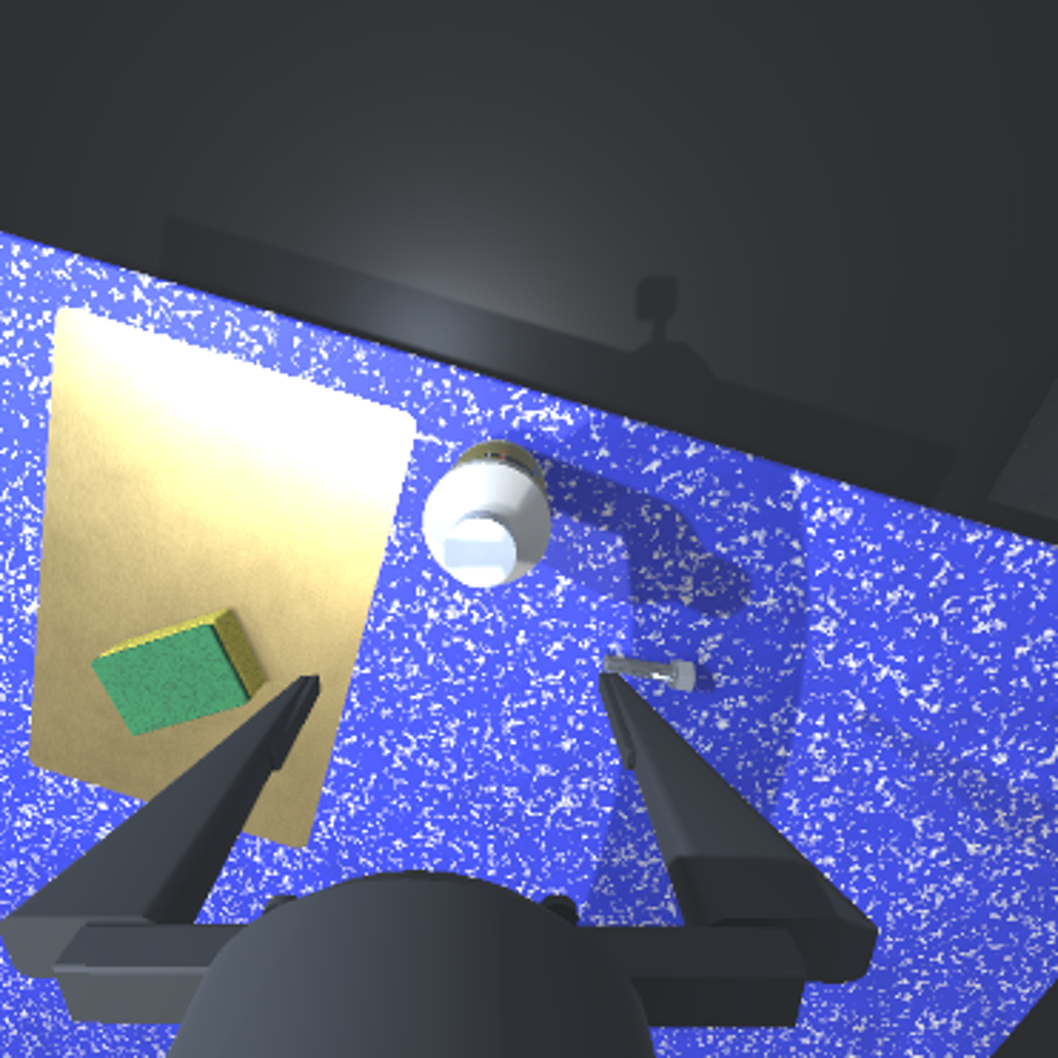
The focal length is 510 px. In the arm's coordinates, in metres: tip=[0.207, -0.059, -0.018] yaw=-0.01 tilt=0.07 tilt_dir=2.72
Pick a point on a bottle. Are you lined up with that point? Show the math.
Bottle: at (483, 534)
Where the gripper would land: (483, 569)
Error right in the image ≈ 0.000 m
Error up in the image ≈ 0.014 m
Image right, in the arm's axes = (cos(yaw), sin(yaw)) = (cos(-0.01), sin(-0.01)) = (1.000, -0.010)
Image up, in the arm's axes = (-sin(yaw), cos(yaw)) = (0.010, 1.000)
Move = error right × image right + error up × image up = 0.000 × (1.000, -0.010) + 0.014 × (0.010, 1.000) = (0.000, 0.014) m
Target = tip + move = (0.207, -0.059) + (0.000, 0.014) = (0.207, -0.045) m
Length of the move = √(0.000² + 0.014²) = 0.014 m
Lined up (within 0.02 m)? 0.014 < 0.02, so yes
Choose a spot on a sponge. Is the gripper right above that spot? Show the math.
Sponge: at (181, 671)
Where the gripper would land: (483, 569)
Error right in the image ≈ -0.219 m
Error up in the image ≈ -0.117 m
Image right, in the arm's axes = (cos(yaw), sin(yaw)) = (cos(-0.01), sin(-0.01)) = (1.000, -0.010)
Image up, in the arm's axes = (-sin(yaw), cos(yaw)) = (0.010, 1.000)
Move = error right × image right + error up × image up = -0.219 × (1.000, -0.010) + (-0.117) × (0.010, 1.000) = (-0.220, -0.115) m
Target = tip + move = (0.207, -0.059) + (-0.220, -0.115) = (-0.013, -0.174) m
Length of the move = √((-0.220)² + (-0.115)²) = 0.248 m
Lined up (within 0.02 m)? 0.248 ≥ 0.02, so no
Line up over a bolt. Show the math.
Bolt: at (654, 668)
Where the gripper would land: (483, 569)
Error right in the image ≈ 0.103 m
Error up in the image ≈ -0.115 m
Image right, in the arm's axes = (cos(yaw), sin(yaw)) = (cos(-0.01), sin(-0.01)) = (1.000, -0.010)
Image up, in the arm's axes = (-sin(yaw), cos(yaw)) = (0.010, 1.000)
Move = error right × image right + error up × image up = 0.103 × (1.000, -0.010) + (-0.115) × (0.010, 1.000) = (0.102, -0.116) m
Target = tip + move = (0.207, -0.059) + (0.102, -0.116) = (0.309, -0.175) m
Length of the move = √(0.102² + (-0.116)²) = 0.154 m
Lined up to begin with (within 0.02 m)? 0.154 ≥ 0.02, so no
